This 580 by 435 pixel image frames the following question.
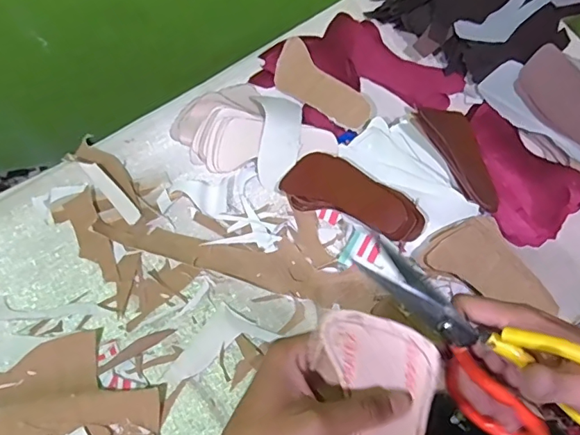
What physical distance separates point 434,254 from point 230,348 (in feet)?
0.965

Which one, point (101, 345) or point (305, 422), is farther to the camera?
point (101, 345)

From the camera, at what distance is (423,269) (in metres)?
0.648

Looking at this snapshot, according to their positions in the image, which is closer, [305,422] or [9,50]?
[305,422]

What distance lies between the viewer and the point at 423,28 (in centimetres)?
74.1

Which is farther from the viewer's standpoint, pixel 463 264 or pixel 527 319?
pixel 463 264

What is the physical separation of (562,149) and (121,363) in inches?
26.41

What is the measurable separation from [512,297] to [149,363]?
18.76 inches

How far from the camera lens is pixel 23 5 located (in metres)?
1.091

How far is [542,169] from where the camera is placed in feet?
2.261

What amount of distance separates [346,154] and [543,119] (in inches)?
11.12

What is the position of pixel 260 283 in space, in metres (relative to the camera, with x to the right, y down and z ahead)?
(-0.038, 0.091, 0.672)

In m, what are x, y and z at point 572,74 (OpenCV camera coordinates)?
(0.410, -0.206, 0.709)

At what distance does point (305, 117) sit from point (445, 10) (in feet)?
0.829

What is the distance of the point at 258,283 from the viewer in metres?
0.673

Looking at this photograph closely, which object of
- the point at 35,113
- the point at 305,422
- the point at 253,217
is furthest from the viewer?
the point at 35,113

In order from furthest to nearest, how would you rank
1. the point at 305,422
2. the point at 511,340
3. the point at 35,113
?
the point at 35,113 > the point at 511,340 > the point at 305,422

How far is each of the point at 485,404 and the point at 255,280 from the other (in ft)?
1.287

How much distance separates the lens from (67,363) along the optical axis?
65.0 centimetres

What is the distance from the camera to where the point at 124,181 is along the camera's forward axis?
731 mm

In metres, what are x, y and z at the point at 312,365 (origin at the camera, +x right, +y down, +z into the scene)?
(0.015, 0.092, 0.299)

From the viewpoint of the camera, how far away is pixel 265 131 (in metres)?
0.727

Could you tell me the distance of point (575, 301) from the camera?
645mm
